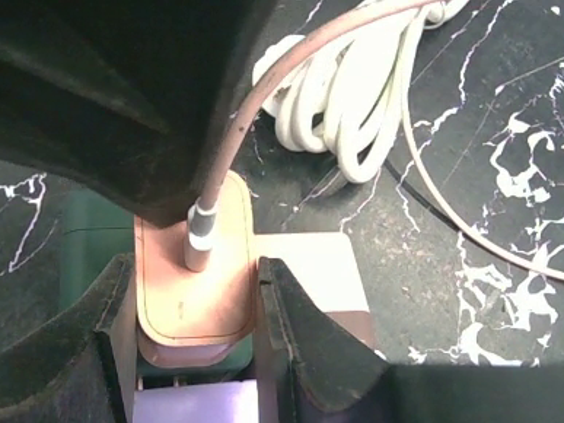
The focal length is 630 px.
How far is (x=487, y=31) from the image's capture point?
313 millimetres

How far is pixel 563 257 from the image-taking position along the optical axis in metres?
0.279

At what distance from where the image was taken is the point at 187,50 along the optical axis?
0.093m

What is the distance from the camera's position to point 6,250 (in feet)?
0.773

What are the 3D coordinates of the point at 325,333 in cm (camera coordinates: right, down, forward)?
(0.6, 1.8, 9.6)

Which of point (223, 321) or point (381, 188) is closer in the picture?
point (223, 321)

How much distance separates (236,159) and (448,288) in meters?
0.102

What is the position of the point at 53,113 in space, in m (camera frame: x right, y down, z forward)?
(-0.039, -0.017, 0.106)

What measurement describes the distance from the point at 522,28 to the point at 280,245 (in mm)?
183

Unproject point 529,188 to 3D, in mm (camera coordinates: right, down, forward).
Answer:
(109, -10, 287)

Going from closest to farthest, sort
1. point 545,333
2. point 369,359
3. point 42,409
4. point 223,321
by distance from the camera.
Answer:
point 42,409 → point 369,359 → point 223,321 → point 545,333

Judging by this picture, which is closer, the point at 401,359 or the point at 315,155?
the point at 401,359

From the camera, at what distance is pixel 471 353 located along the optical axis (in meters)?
0.257

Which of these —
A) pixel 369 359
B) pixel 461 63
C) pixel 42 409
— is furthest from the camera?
pixel 461 63

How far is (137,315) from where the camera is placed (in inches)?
5.21

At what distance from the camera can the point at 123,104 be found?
9.9 cm

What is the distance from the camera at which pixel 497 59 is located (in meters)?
0.308

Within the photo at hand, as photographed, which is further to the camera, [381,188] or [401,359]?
[381,188]

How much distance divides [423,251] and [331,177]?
0.049 meters

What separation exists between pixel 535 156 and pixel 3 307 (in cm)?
23.5

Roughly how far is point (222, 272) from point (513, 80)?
21.9cm

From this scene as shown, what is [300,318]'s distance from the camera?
0.337 feet

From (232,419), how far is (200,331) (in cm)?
5.6
